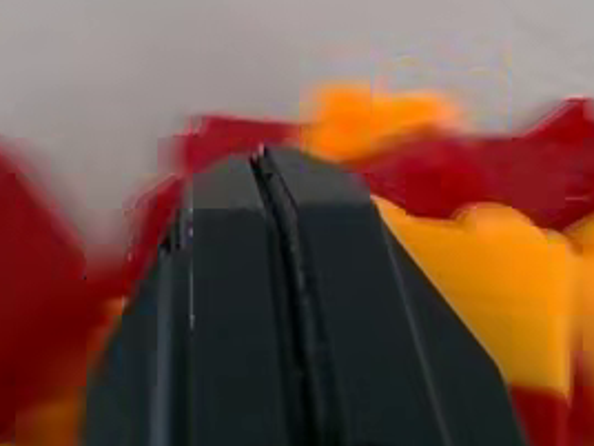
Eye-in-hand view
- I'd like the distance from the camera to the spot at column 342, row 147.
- Somewhere near 0.180 meters.
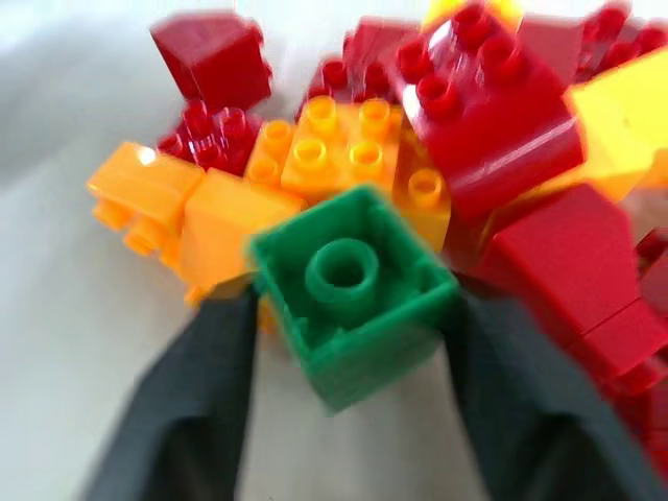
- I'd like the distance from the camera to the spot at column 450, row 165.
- Somewhere near 0.099 meters.
